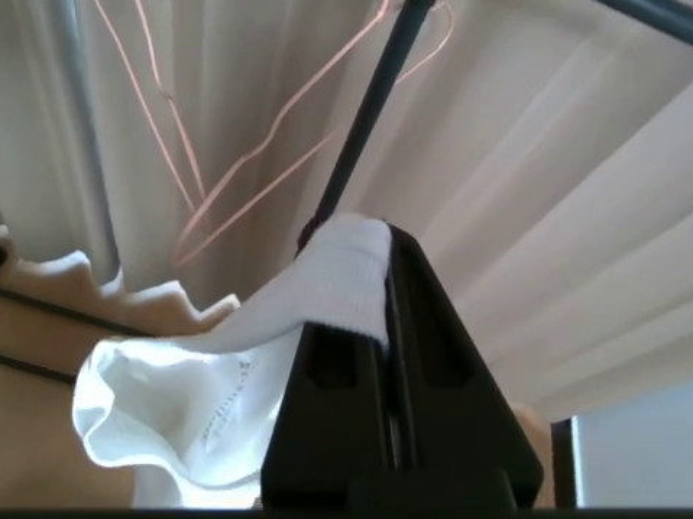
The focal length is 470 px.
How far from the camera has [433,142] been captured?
2.400ft

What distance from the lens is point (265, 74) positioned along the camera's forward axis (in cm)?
71.1

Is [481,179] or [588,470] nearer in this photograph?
[481,179]

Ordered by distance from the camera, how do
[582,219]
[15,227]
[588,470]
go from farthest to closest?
[588,470]
[15,227]
[582,219]

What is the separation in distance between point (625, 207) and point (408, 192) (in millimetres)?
343

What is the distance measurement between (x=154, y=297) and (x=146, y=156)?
0.584m

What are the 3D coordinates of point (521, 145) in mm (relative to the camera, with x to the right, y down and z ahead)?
(257, -168, 695)

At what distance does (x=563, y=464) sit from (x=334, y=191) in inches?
51.34

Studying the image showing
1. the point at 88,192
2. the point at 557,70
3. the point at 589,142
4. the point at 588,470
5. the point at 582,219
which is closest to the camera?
the point at 557,70

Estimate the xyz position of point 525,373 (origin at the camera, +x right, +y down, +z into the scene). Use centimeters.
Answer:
(50.4, 32.1, 132.6)

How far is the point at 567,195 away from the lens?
740mm

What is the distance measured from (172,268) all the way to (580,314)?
1007 mm

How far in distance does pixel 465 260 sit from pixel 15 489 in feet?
3.632

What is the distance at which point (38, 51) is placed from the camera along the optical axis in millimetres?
709

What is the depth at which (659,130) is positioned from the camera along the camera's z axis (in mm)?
620

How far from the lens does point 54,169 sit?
0.997 m

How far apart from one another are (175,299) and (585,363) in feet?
3.674

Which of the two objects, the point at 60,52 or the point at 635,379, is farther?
the point at 635,379

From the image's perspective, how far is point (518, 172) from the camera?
752mm

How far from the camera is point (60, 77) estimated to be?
71.8 cm

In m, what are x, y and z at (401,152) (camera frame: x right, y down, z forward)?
(0.093, -0.180, 0.793)

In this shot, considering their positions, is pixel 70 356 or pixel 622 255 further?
pixel 70 356

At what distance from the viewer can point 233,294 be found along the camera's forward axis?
1.362 metres
